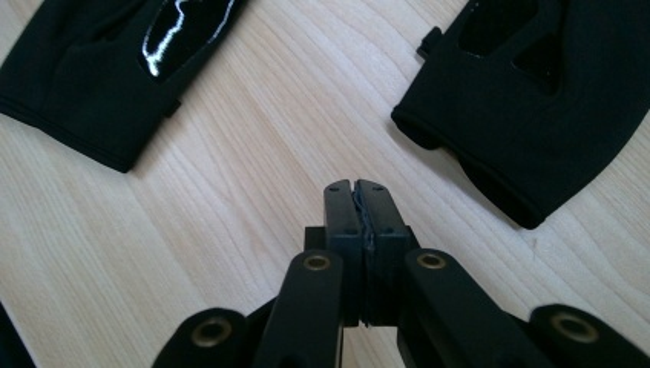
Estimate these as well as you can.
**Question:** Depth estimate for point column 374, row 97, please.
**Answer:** Judging by eye, point column 374, row 97 is 17.0cm from the camera.

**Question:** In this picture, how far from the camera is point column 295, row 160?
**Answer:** The distance from the camera to point column 295, row 160 comes out to 16.6cm.

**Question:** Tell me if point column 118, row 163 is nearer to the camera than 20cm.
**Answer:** Yes

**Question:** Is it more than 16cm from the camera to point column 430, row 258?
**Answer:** No

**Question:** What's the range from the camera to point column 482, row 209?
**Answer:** The estimated depth of point column 482, row 209 from the camera is 15.8cm.

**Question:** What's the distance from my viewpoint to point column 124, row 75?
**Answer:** Judging by eye, point column 124, row 75 is 16.5cm from the camera.

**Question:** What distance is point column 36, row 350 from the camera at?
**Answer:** Seen from the camera, point column 36, row 350 lies at a depth of 15.8cm.

